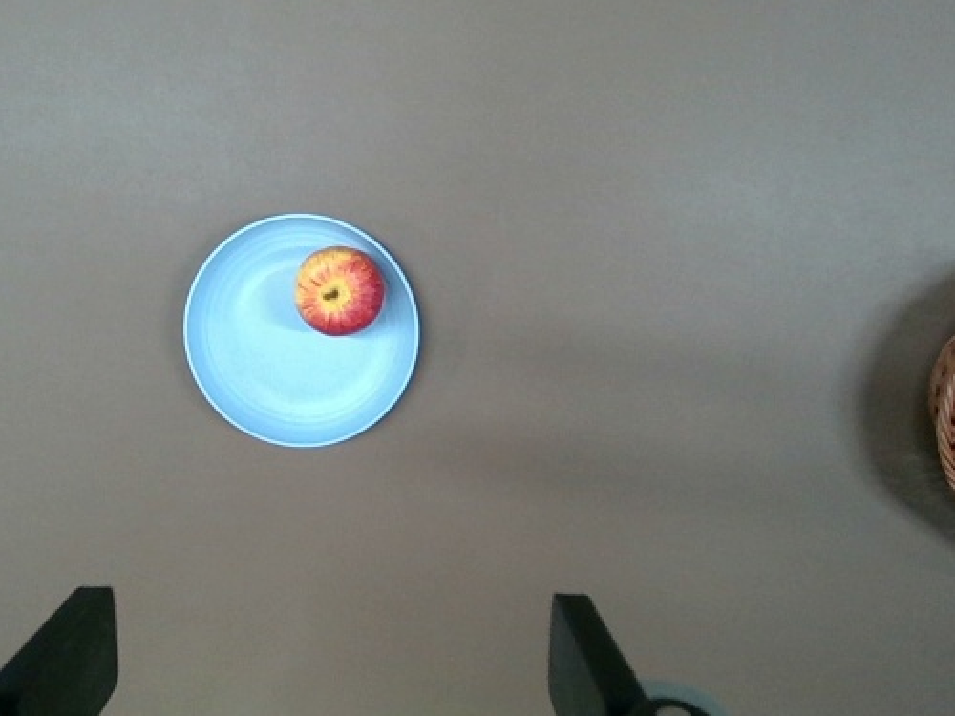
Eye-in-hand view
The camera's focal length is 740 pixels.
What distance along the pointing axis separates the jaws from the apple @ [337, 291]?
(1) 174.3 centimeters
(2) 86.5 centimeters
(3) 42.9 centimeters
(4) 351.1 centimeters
3

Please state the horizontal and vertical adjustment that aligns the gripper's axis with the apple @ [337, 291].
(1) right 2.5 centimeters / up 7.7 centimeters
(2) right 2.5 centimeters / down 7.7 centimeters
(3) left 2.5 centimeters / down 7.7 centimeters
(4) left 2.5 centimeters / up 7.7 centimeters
4

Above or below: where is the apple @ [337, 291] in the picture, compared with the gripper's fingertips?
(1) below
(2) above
2

